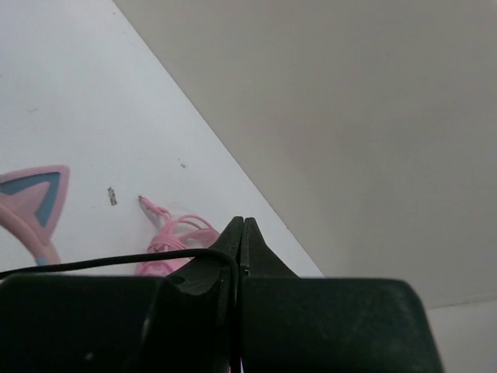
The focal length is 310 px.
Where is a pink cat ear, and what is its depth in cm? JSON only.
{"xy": [33, 193], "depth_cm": 19.5}
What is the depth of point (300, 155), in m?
0.67
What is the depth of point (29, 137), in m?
0.44
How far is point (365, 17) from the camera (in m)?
0.48
